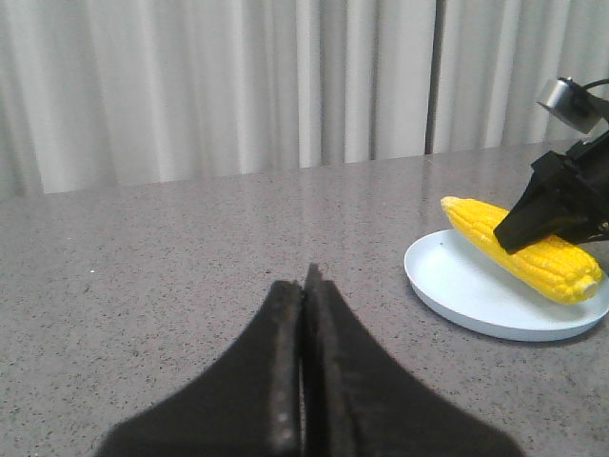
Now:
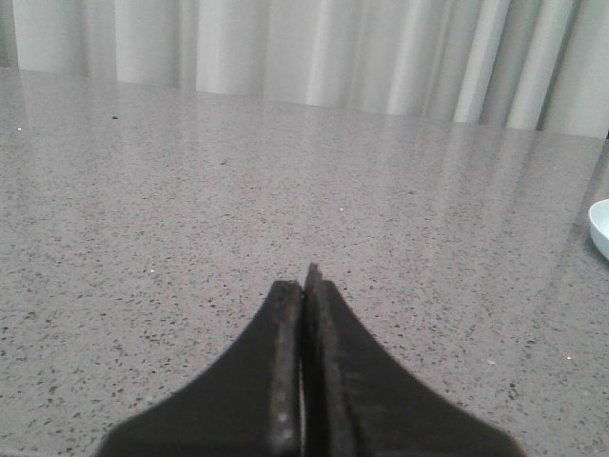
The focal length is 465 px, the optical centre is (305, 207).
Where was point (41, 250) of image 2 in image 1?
out of view
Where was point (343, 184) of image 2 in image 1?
[207, 280]
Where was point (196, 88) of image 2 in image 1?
[43, 190]
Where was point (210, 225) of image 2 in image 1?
[84, 377]
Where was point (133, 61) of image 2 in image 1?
out of view
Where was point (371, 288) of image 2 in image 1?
hidden
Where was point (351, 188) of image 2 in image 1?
[214, 283]
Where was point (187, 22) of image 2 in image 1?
[17, 129]
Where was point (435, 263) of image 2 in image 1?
hidden
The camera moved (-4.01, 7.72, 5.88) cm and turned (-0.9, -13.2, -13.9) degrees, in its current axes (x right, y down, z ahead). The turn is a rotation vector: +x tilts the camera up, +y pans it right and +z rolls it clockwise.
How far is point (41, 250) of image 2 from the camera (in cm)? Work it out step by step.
In image 1: out of view, so can't triangulate
Estimated depth ≈ 28.1 cm
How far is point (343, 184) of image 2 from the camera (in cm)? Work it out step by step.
In image 1: (207, 280)
Lens distortion: small
With the camera's turn undone = (207, 280) rotated by (0.9, 13.2, 13.9) degrees = (301, 259)
Shift in y = 259 − 184 = 75 px
Pixels from centre = 259 − 207 = 52 px
Depth = (focal length × move down − pixels from centre × move ahead) / shift = (465 × 7.72 − 52 × 5.88) / 75 = (3589.8 − 305.76) / 75 = 3284.04 / 75 = 43.8 cm
